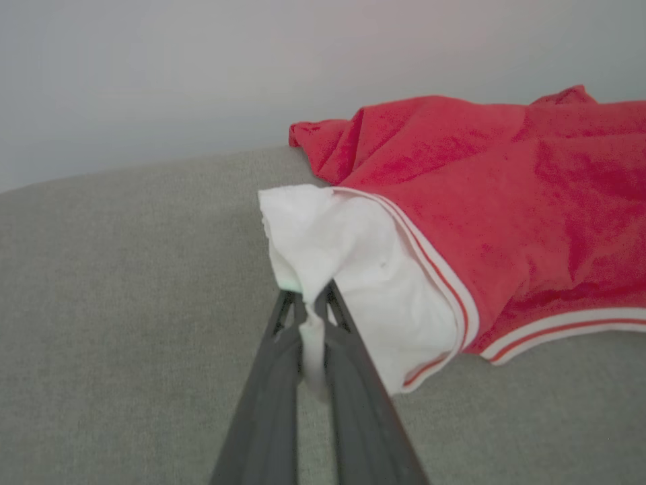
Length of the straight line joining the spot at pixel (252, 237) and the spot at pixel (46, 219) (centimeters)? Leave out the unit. 21.2
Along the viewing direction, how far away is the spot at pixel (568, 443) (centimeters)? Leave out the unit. 20.4
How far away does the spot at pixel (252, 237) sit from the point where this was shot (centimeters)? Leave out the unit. 28.5
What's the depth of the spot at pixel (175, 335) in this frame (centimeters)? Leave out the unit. 24.0
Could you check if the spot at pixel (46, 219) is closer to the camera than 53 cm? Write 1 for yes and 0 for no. 1
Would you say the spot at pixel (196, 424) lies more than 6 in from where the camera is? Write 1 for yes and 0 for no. 1
